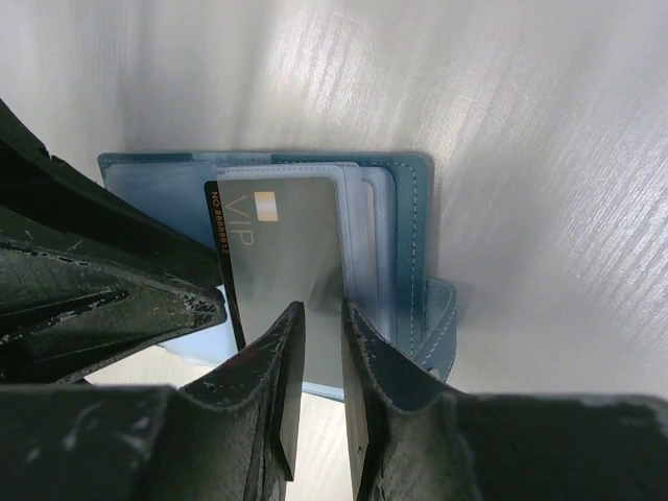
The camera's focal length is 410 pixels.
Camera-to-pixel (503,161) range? 11.9 cm
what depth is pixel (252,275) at 16.5 cm
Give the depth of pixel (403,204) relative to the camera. 13.3 cm
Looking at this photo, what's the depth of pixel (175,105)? 17.2 cm
